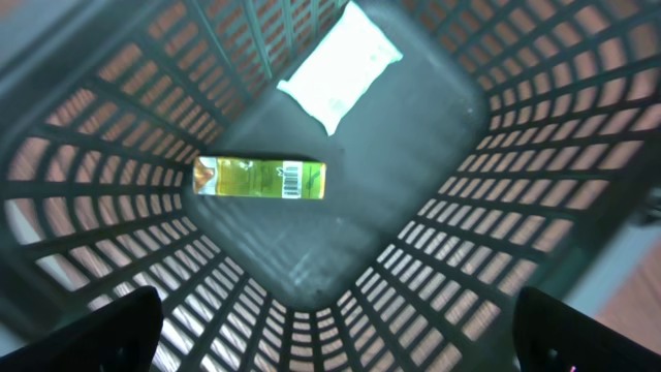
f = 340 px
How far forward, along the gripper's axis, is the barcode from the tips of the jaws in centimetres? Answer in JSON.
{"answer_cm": 25.0}
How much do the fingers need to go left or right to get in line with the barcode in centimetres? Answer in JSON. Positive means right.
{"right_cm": -4.0}
